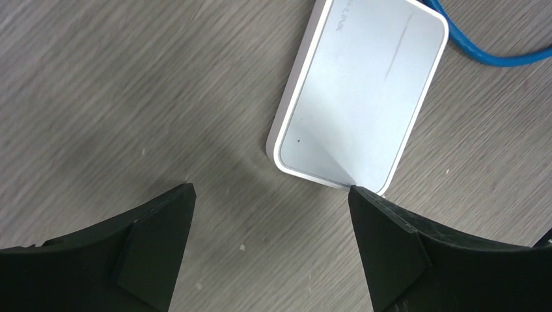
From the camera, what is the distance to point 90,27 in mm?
132

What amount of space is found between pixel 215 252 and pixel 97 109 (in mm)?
100

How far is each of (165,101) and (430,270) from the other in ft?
0.439

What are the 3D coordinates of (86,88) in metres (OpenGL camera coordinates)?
(-0.092, 0.033, -0.136)

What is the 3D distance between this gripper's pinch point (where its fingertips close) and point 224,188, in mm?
27

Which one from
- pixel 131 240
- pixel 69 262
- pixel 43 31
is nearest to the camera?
pixel 69 262

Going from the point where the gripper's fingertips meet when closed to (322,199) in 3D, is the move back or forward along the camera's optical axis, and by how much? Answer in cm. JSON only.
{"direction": "forward", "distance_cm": 2.4}

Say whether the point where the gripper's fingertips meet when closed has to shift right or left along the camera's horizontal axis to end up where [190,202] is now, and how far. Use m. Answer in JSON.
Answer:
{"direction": "left", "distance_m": 0.040}

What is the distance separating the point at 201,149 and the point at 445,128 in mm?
155

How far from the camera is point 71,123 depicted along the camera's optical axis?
5.40 inches

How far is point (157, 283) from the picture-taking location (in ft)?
0.340

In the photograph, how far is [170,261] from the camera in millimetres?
116

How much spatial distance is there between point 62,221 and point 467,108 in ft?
0.817

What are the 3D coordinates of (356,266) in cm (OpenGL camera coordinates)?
(5.4, -7.4, -18.7)

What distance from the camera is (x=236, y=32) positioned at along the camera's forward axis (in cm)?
14.6

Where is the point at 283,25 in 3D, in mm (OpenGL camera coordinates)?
(4, 70, -150)

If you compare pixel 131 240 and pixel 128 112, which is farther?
pixel 128 112

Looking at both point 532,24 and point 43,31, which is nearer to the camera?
point 43,31

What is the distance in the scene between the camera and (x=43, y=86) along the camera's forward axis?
0.432ft

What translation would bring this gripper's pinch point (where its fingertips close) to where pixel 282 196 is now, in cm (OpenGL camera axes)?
(0.7, -0.6, -1.8)

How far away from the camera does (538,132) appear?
0.655 feet

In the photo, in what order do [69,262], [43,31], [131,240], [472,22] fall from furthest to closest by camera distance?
[472,22] → [43,31] → [131,240] → [69,262]

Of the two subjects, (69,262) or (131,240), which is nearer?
(69,262)

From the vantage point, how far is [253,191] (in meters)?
0.163

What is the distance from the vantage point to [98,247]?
0.070 metres

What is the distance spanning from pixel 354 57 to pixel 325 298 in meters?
0.152

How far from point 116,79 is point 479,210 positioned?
24.7cm
